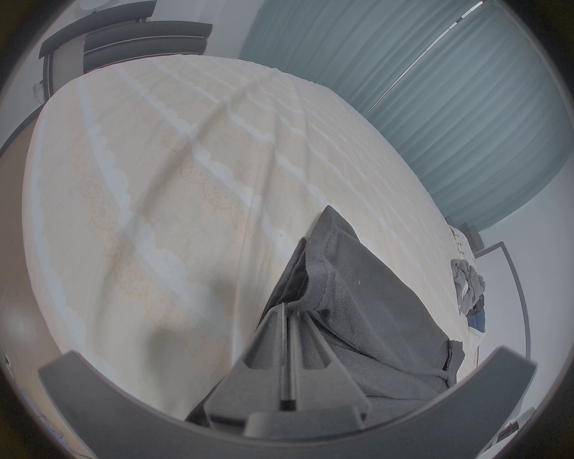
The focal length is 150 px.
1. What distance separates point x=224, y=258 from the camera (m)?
About 0.091 m
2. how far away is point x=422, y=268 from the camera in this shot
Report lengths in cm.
About 23.9 cm
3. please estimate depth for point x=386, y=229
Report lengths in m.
About 0.216 m
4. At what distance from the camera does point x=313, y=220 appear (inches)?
About 5.7 in
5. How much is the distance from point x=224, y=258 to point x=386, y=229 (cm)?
About 23.1 cm
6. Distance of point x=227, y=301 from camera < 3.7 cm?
No
